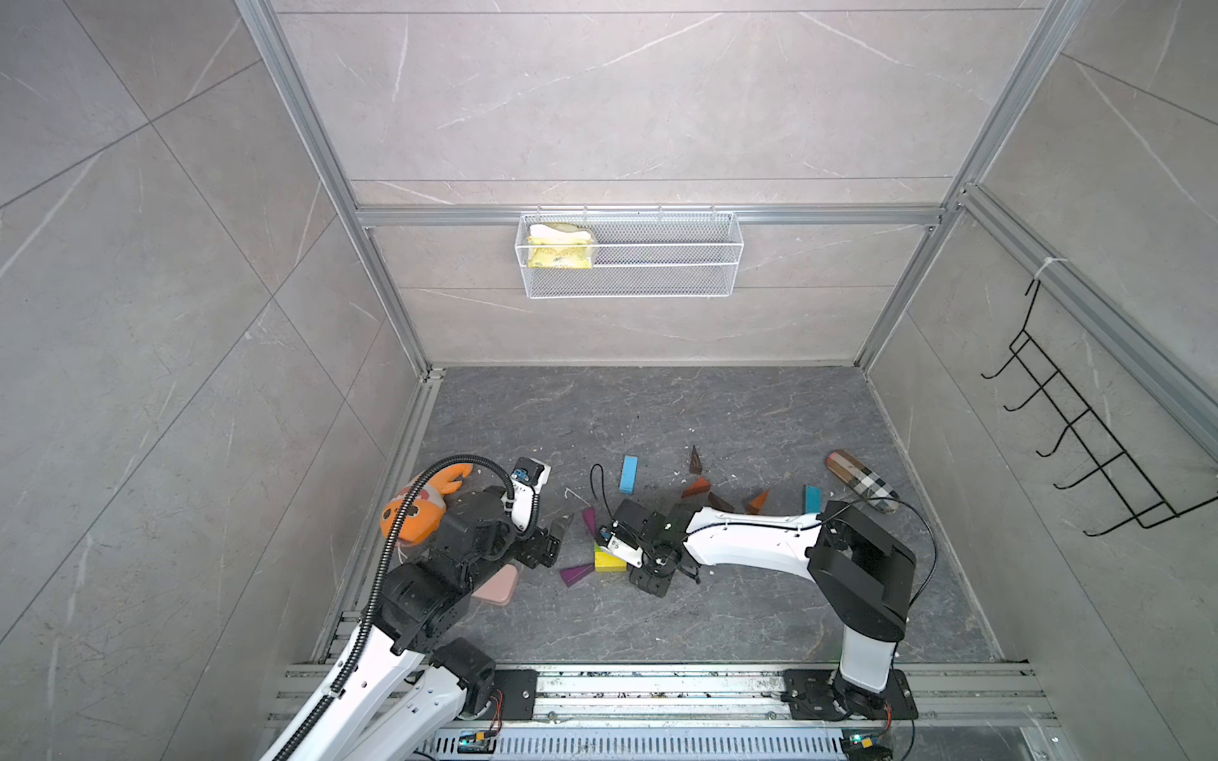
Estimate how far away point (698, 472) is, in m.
1.015
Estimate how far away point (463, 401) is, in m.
1.164
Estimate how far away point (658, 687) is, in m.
0.762
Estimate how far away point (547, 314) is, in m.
1.147
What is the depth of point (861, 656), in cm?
57.9
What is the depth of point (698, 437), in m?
1.087
